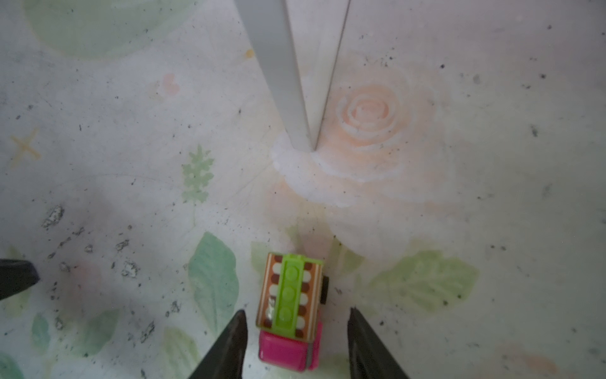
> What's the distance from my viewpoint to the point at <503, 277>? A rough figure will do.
Looks like 4in.
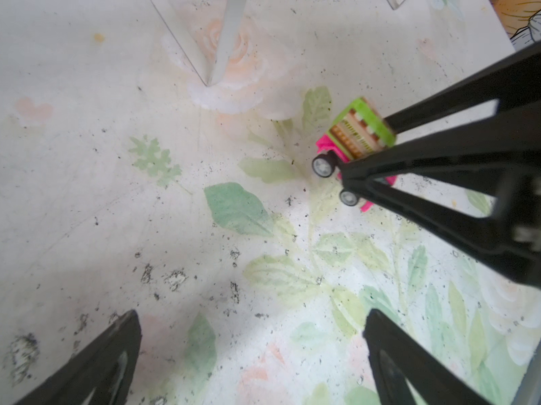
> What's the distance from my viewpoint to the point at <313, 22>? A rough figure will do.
Looks like 9in.
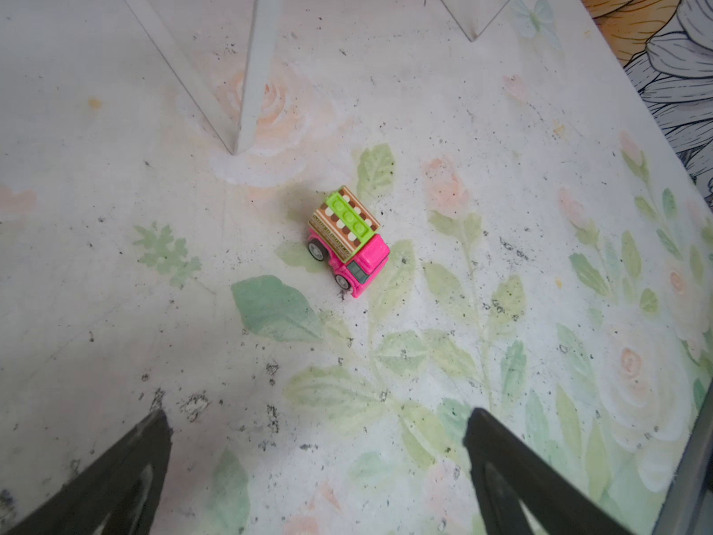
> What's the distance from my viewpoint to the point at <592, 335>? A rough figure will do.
Looks like 11in.
